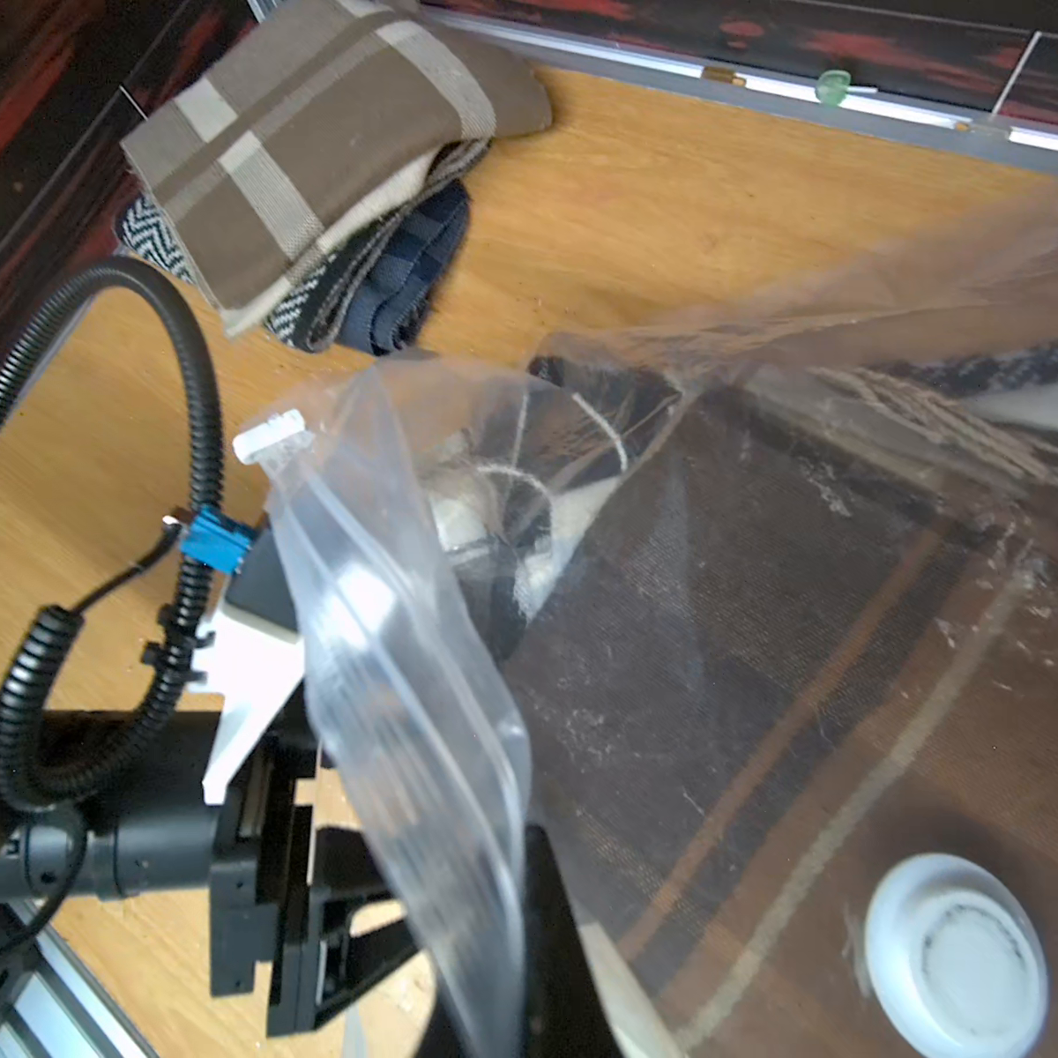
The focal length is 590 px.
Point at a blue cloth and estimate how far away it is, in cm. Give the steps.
Position in the image: (394, 295)
Opposite edges: (366, 352), (451, 182)
Size in pixels = sqrt((451 - 366)**2 + (352 - 182)**2) = 190 px
True size ~ 14.9 cm
Distance = focal length * true size / size in pixels = 590 * 14.9 / 190 = 46.3 cm
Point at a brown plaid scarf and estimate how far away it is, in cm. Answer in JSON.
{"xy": [312, 130], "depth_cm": 42.6}
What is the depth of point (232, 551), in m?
0.175
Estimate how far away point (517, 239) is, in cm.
45.0
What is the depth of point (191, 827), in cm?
18.9
